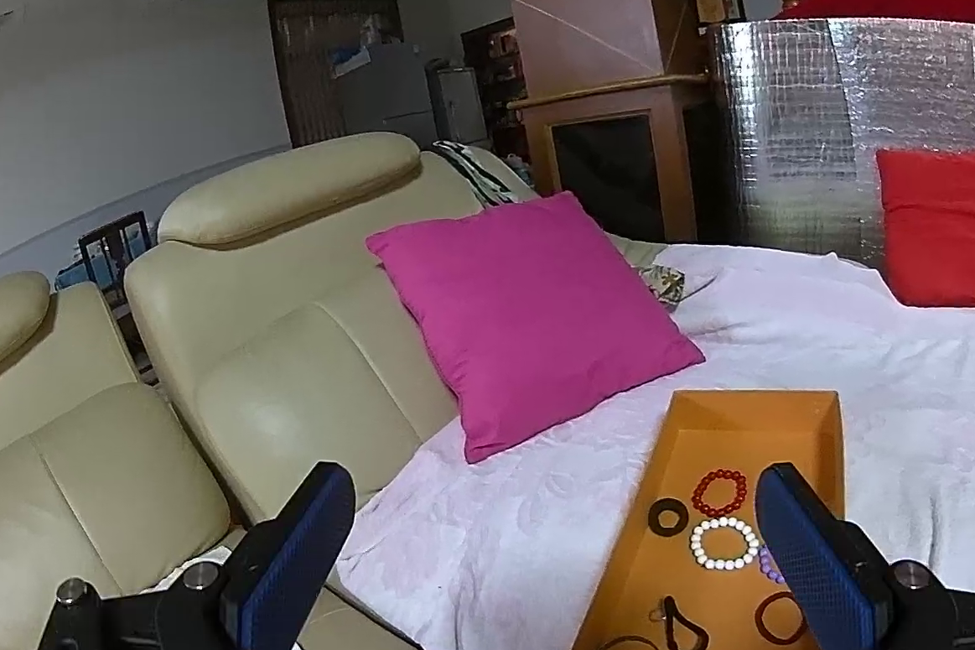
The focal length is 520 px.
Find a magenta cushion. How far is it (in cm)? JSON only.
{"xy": [535, 321], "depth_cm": 69.6}
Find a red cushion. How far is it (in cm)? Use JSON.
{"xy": [959, 215], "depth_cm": 83.8}
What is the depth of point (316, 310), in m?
0.696
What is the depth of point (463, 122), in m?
4.749
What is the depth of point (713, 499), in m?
0.496
